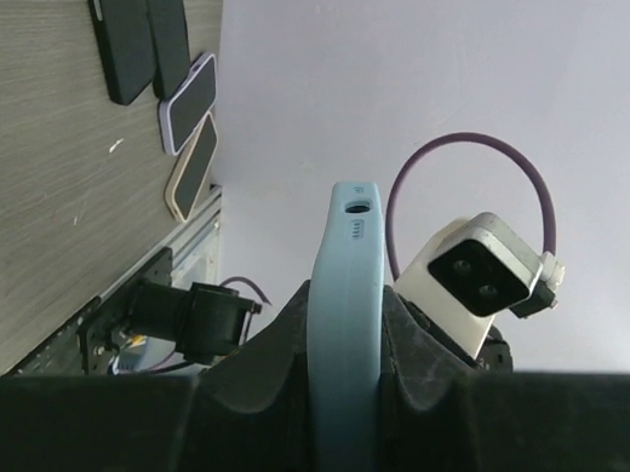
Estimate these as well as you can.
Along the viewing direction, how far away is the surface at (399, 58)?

75.5 centimetres

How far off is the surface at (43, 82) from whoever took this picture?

41.1 centimetres

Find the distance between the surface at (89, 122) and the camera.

48.2 centimetres

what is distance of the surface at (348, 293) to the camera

9.7 centimetres

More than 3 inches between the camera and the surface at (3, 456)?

no

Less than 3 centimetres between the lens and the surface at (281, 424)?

no

